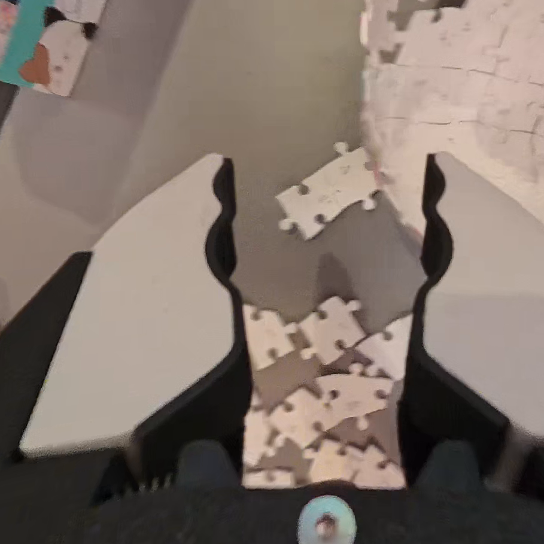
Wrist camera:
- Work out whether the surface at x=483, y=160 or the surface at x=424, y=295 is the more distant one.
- Of the surface at x=483, y=160 and the surface at x=424, y=295, the more remote from the camera is the surface at x=483, y=160.
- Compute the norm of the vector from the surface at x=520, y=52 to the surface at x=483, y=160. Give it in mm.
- As the crow flies, the surface at x=520, y=52 to the surface at x=483, y=160 is 52 millimetres.
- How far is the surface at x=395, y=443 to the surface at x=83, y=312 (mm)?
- The real-world distance between the surface at x=395, y=443 and the surface at x=83, y=312 is approximately 229 millimetres.
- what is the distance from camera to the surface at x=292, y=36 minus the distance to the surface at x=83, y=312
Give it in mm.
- Taking the surface at x=83, y=312 as the reference, the surface at x=292, y=36 is farther away by 159 millimetres.
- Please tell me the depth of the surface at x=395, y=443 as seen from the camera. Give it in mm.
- The z-distance from the camera to the surface at x=395, y=443 is 273 millimetres.
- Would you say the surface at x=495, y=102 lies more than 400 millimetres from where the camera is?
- no
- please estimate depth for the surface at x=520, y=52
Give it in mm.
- The camera is separated from the surface at x=520, y=52 by 195 millimetres.
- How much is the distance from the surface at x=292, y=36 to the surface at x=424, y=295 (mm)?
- The distance separating the surface at x=292, y=36 and the surface at x=424, y=295 is roughly 209 millimetres.
